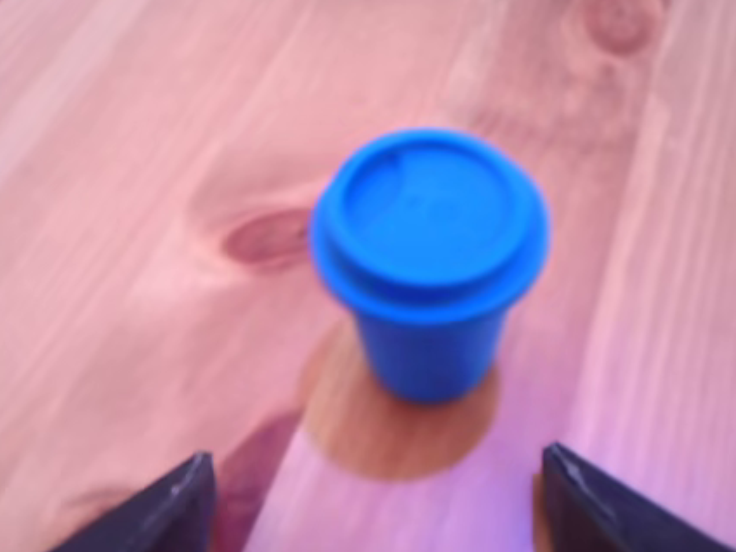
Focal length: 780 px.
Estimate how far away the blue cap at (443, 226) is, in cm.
11.9
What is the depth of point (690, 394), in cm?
14.2
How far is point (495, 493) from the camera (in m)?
0.14
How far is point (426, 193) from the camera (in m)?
0.12
